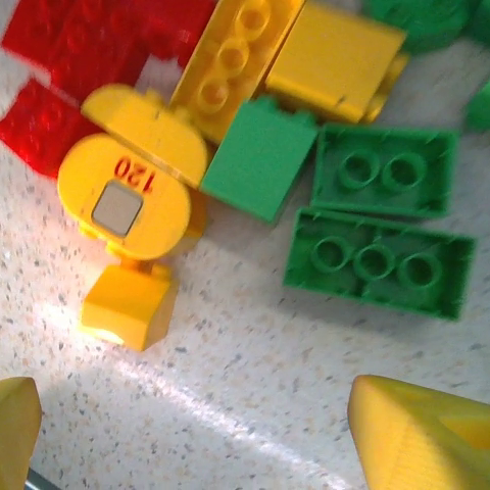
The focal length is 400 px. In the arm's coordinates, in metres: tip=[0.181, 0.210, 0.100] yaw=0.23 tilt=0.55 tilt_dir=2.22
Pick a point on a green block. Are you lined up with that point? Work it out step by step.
Green block: pixel (375, 260)
Going straight down, the gripper lands at: (242, 332)
Gap right in the image ~ 0.054 m
Gap up in the image ~ 0.032 m
Image right, in the arm's axes = (cos(yaw), sin(yaw)) = (cos(0.23), sin(0.23)) = (0.974, 0.228)
Image up, in the arm's axes = (-sin(yaw), cos(yaw)) = (-0.228, 0.974)
Move = gap right * image right + gap up * image up = 0.054 * (0.974, 0.228) + 0.032 * (-0.228, 0.974) = (0.045, 0.043) m
New position = tip + move = (0.181, 0.210) + (0.045, 0.043) = (0.226, 0.253) m
Length of the move = sqrt(0.045**2 + 0.043**2) = 0.062 m
Lined up (within 0.02 m)? 0.062 >= 0.02, so no
